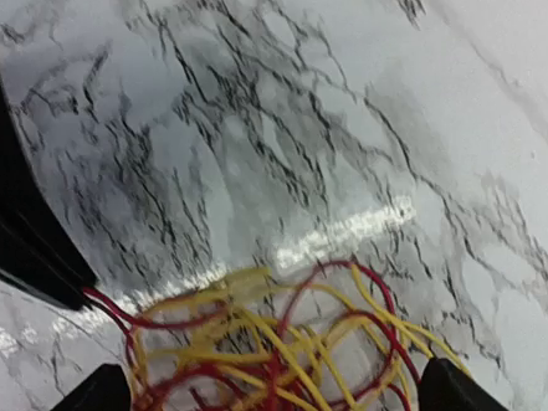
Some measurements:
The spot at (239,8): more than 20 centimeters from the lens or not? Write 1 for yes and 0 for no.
0

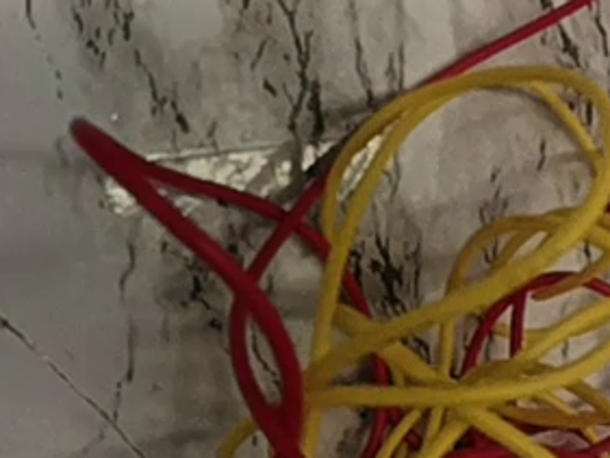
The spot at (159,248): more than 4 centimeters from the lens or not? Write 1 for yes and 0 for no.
1

